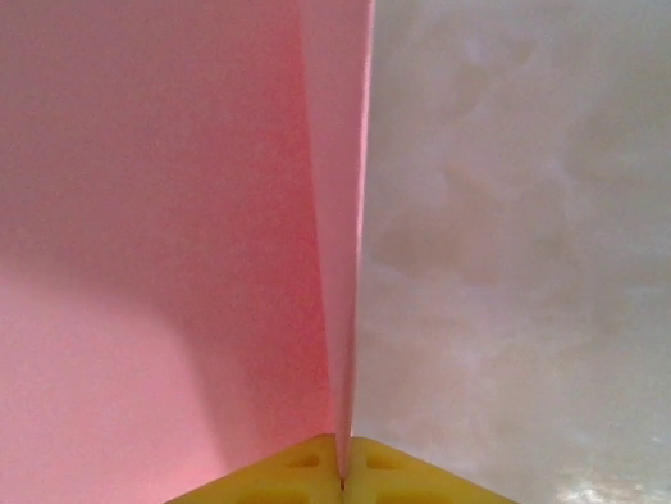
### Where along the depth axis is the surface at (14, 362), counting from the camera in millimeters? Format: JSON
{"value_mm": 159}

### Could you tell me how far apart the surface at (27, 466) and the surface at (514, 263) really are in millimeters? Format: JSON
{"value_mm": 172}

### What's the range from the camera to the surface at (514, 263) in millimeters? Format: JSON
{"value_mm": 122}

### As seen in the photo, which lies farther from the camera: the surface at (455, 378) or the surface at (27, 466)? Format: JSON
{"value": "surface at (27, 466)"}

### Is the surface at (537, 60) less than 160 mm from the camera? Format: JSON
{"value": true}

